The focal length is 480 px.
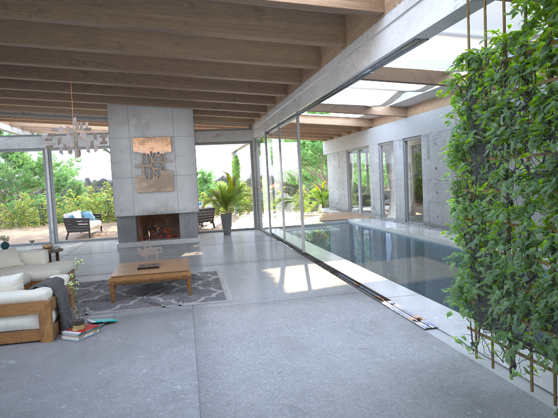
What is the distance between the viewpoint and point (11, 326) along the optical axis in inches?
187

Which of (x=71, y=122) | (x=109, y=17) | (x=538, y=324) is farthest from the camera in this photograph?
(x=71, y=122)

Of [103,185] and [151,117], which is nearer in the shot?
[151,117]

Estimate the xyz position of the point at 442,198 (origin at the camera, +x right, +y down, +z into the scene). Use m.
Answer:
(4.13, -0.26, 12.24)

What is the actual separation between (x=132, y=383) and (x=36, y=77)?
6.92 m

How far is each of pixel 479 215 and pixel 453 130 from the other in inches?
25.5

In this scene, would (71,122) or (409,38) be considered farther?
(71,122)

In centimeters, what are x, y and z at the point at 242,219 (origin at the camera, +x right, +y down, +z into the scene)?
(-111, 30, 1461)

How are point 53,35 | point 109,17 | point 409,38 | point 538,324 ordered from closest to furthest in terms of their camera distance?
point 538,324, point 409,38, point 109,17, point 53,35

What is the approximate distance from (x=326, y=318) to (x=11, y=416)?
2999 millimetres

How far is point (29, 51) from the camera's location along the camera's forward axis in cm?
750

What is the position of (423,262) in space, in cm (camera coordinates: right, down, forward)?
(251, 92, 839)

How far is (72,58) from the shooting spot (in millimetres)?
7622

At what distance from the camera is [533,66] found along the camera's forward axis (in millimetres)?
2889

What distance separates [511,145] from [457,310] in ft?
9.53

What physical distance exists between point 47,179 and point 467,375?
12766mm

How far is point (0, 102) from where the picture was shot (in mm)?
11636

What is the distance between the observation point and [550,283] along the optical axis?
2.77 meters

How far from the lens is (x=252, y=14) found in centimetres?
580

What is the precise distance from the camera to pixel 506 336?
321 cm

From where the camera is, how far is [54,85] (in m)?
9.76

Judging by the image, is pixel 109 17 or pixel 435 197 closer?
pixel 109 17

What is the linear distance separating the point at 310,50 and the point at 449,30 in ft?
6.86
